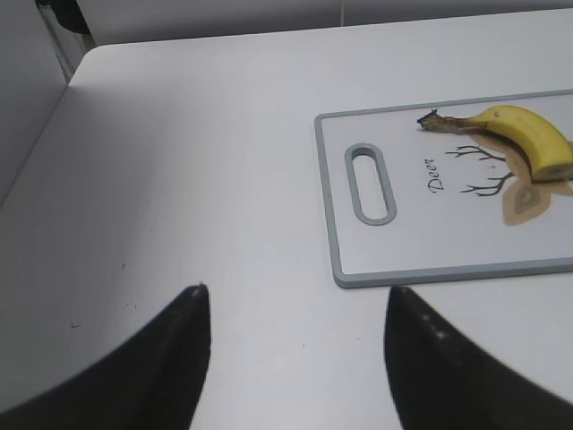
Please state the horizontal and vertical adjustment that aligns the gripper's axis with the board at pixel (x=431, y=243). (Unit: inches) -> The gripper should go 4.8 in to the right and 3.9 in down.
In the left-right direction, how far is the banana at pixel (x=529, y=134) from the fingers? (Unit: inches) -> That's 9.1 in to the right.
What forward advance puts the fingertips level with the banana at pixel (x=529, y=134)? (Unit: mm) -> 330 mm ahead.
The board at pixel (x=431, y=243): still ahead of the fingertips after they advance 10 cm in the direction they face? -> Yes
